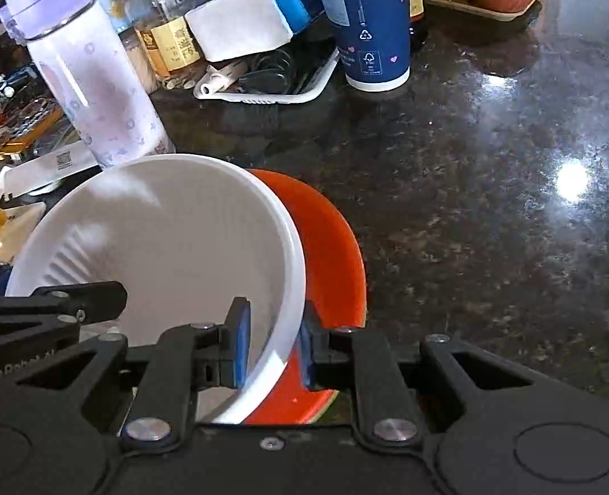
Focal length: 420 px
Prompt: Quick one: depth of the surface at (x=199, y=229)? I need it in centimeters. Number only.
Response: 17.3

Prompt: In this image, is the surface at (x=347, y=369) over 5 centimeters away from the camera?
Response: Yes.

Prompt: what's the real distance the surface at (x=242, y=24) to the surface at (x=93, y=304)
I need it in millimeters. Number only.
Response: 279

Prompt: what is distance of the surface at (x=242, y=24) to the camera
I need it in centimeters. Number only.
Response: 32.8

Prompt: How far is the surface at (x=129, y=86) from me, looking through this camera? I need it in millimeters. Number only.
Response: 284

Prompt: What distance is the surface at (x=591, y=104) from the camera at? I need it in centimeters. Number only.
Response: 29.6

